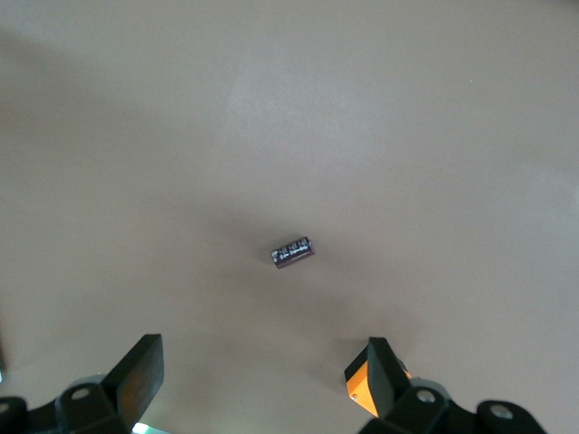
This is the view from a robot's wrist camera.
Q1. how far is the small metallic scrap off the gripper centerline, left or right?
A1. Right by 2.8 cm

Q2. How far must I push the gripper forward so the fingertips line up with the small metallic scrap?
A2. 36.7 cm

